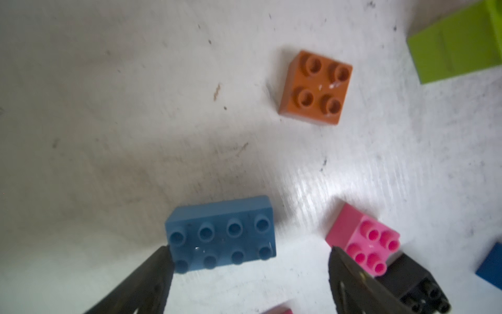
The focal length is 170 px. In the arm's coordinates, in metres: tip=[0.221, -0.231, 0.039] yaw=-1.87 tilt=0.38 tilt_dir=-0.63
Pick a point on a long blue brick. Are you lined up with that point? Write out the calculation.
Long blue brick: pixel (221, 233)
Where the gripper would land: (248, 247)
Error right in the picture ≈ -0.015 m
Error up in the picture ≈ 0.009 m
Picture right, in the arm's axes = (cos(yaw), sin(yaw)) = (cos(-1.87), sin(-1.87)) = (-0.295, -0.956)
Picture up, in the arm's axes = (-sin(yaw), cos(yaw)) = (0.956, -0.295)
Move = error right × picture right + error up × picture up = -0.015 × (-0.295, -0.956) + 0.009 × (0.956, -0.295) = (0.013, 0.012) m
Goal = tip + move = (0.221, -0.231) + (0.013, 0.012) = (0.234, -0.219) m
Distance to move = √(0.013² + 0.012²) = 0.018 m
Lined up (within 0.02 m)? 0.018 < 0.02, so yes
